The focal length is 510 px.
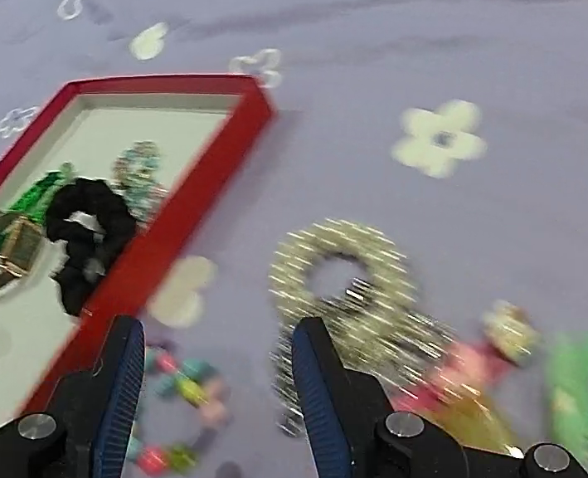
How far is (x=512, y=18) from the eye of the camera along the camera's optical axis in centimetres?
24.4

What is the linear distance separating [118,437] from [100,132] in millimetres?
317

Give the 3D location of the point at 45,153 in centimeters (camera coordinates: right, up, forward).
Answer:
(-20.1, 6.9, 37.6)

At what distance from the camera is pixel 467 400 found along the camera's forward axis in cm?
14.8

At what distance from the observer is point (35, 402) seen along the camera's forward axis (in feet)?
0.628

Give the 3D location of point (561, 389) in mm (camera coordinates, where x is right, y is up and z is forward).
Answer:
(87, -49, 143)

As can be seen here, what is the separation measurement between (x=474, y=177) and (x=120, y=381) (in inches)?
6.88

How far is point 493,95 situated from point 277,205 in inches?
4.74

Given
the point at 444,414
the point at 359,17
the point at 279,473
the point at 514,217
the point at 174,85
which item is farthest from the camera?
the point at 174,85

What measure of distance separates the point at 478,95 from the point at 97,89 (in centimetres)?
28.5

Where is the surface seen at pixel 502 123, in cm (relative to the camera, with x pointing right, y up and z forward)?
(9.9, 5.1, 22.2)

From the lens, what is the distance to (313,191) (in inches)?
9.69

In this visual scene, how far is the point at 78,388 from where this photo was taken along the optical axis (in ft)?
0.289

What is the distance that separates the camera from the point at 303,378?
11.2 centimetres

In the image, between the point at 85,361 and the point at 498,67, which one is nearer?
the point at 85,361

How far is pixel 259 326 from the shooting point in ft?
0.705

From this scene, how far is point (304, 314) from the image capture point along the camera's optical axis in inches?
8.01

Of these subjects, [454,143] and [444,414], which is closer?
[444,414]

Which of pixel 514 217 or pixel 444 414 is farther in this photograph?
pixel 514 217

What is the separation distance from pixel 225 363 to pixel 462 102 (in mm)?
165

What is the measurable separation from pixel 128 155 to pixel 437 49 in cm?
20.2

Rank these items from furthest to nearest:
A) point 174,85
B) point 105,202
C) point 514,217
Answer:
point 174,85 > point 105,202 > point 514,217

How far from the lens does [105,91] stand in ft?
1.198
